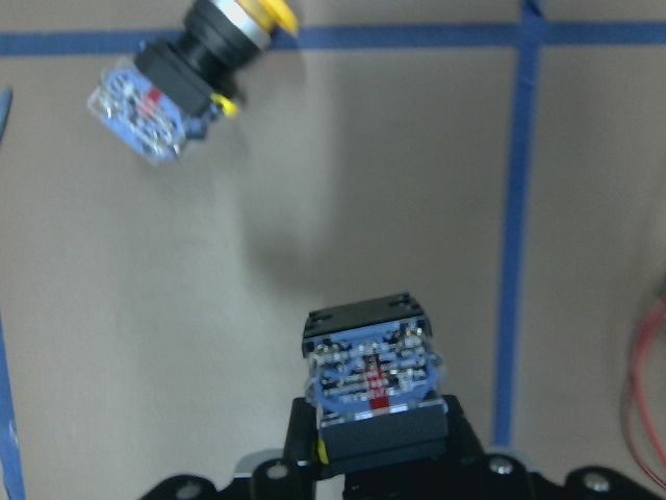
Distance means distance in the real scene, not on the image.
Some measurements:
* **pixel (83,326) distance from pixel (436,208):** 17 cm
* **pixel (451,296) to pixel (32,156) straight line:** 20 cm
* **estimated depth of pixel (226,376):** 23 cm
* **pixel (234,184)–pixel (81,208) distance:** 7 cm
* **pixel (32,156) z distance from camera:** 21 cm
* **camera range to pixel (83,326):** 23 cm
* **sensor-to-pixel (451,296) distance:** 22 cm
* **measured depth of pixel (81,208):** 22 cm
